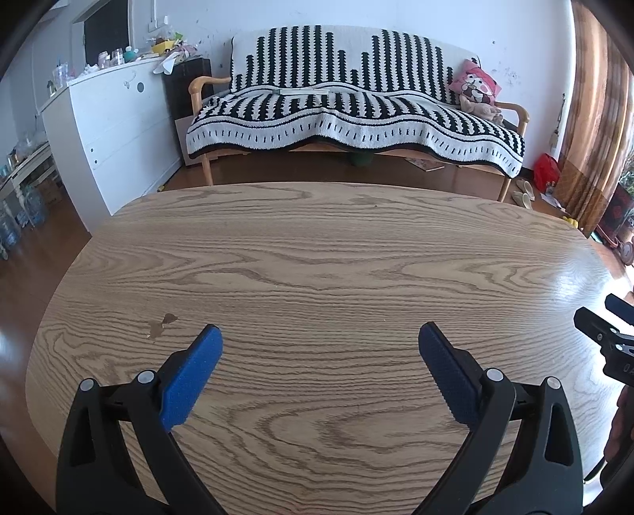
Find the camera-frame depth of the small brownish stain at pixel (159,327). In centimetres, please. 21.9
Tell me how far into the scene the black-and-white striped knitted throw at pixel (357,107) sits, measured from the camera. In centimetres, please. 84.4
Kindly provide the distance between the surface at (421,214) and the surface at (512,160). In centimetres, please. 102.8
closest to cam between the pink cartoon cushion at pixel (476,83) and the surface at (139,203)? surface at (139,203)
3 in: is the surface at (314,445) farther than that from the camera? Yep.
